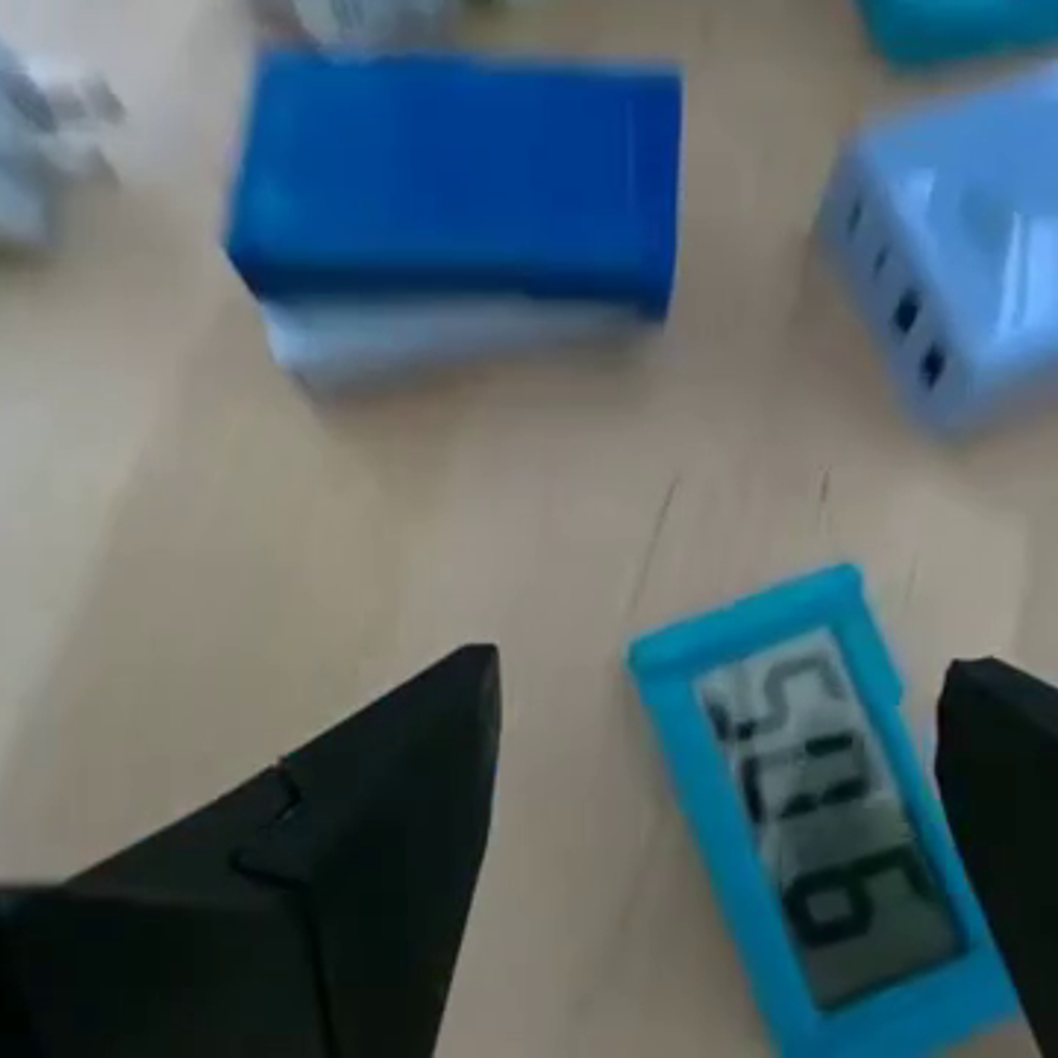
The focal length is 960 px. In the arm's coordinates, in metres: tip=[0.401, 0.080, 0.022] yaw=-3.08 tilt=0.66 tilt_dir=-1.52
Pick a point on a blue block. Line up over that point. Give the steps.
Blue block: at (454, 177)
Where the gripper would land: (713, 703)
Gap right in the picture ≈ -0.036 m
Gap up in the picture ≈ 0.066 m
Picture right, in the arm's axes = (cos(yaw), sin(yaw)) = (cos(-3.08), sin(-3.08)) = (-0.998, -0.062)
Picture up, in the arm's axes = (-sin(yaw), cos(yaw)) = (0.062, -0.998)
Move = gap right × picture right + gap up × picture up = -0.036 × (-0.998, -0.062) + 0.066 × (0.062, -0.998) = (0.040, -0.064) m
Goal = tip + move = (0.401, 0.080) + (0.040, -0.064) = (0.441, 0.016) m
Distance to move = √(0.040² + (-0.064)²) = 0.075 m
Lined up already (within 0.02 m)? 0.075 ≥ 0.02, so no
